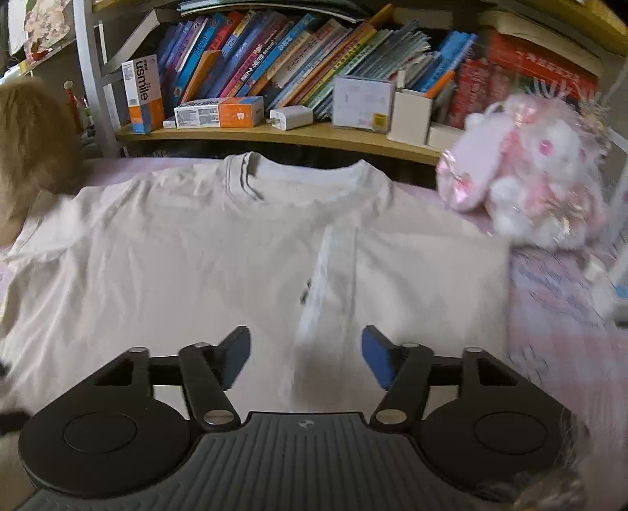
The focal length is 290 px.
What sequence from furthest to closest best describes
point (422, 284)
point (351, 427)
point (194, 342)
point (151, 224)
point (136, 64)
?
point (136, 64) > point (151, 224) > point (422, 284) > point (194, 342) > point (351, 427)

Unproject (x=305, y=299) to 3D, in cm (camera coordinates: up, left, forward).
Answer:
(-2.9, -0.1, 22.6)

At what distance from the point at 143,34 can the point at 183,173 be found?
0.295 metres

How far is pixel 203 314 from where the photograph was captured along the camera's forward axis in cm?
21.5

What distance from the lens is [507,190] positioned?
0.814 ft

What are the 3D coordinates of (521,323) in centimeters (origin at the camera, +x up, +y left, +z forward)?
(-5.4, -19.1, 20.2)

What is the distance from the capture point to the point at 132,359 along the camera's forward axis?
0.076m

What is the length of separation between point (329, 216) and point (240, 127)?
23.3 centimetres

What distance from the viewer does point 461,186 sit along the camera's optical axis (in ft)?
0.946

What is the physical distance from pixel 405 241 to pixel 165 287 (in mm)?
225

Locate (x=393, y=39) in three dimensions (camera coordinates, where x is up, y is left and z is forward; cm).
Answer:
(31.2, -12.5, 31.2)

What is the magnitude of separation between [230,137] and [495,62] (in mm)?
419

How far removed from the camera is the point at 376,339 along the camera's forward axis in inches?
4.20

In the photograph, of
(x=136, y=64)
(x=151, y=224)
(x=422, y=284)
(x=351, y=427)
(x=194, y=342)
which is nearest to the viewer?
(x=351, y=427)

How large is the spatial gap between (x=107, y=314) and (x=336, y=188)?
0.891ft

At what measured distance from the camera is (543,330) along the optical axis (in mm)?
193

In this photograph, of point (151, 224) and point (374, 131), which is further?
point (374, 131)

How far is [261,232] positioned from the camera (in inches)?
11.17

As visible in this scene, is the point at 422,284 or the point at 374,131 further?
the point at 374,131

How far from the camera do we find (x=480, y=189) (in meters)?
0.269

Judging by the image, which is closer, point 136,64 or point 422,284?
point 422,284

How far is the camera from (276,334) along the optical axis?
204 millimetres

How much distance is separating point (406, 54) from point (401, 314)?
0.355 meters
